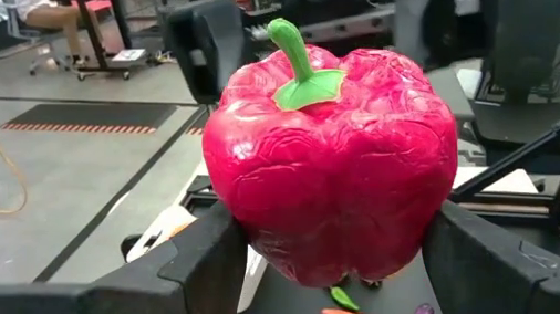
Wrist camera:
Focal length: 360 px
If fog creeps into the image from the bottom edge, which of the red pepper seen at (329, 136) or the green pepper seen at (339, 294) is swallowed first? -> the green pepper
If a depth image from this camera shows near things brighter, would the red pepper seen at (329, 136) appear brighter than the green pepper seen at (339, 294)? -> yes
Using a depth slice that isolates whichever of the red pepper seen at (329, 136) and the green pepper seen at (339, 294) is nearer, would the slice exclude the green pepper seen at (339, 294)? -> yes
